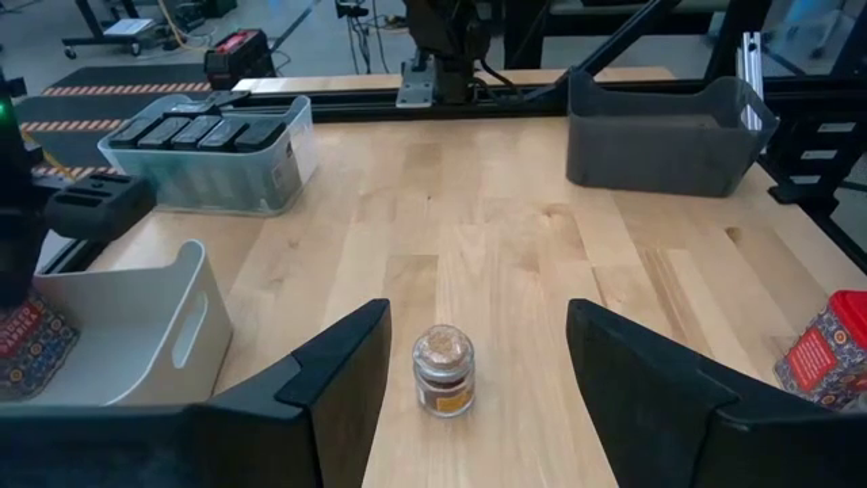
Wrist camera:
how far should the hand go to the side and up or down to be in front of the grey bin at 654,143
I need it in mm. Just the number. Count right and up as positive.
(208, 5)
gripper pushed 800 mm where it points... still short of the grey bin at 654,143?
nope
